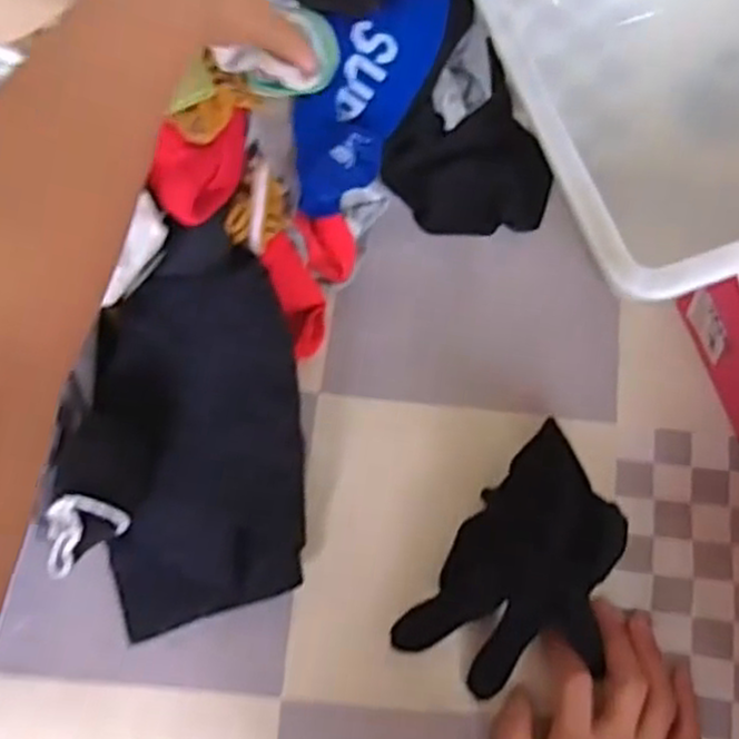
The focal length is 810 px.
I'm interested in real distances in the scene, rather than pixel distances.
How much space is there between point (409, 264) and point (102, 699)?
318 millimetres

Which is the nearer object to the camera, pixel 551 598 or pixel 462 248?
pixel 551 598

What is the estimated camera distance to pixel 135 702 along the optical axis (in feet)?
1.64

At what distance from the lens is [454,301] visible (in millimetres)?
522

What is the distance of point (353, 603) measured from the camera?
499 mm

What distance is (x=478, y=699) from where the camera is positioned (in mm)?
492

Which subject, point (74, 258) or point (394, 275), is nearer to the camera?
point (74, 258)

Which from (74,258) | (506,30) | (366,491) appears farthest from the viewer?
(366,491)

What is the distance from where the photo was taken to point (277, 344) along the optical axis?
0.48 metres

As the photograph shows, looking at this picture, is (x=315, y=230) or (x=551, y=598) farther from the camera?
(x=315, y=230)

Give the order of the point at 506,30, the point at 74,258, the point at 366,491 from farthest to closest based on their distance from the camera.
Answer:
the point at 366,491, the point at 506,30, the point at 74,258

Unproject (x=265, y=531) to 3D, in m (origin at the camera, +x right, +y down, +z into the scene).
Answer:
(-0.058, 0.090, 0.481)

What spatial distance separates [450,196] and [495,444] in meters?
0.17

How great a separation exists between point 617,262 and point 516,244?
0.12 metres

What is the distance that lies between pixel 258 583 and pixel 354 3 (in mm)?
347

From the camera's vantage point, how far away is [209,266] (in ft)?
1.59

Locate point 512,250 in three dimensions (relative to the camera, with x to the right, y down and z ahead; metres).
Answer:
(0.098, -0.081, 0.535)

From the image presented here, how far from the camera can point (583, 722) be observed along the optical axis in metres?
0.47

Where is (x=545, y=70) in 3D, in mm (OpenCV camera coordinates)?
(133, -224, 576)

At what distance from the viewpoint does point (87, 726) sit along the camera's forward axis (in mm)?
496

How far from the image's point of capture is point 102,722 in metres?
0.50

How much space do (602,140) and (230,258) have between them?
0.29m

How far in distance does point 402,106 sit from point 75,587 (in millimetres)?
352
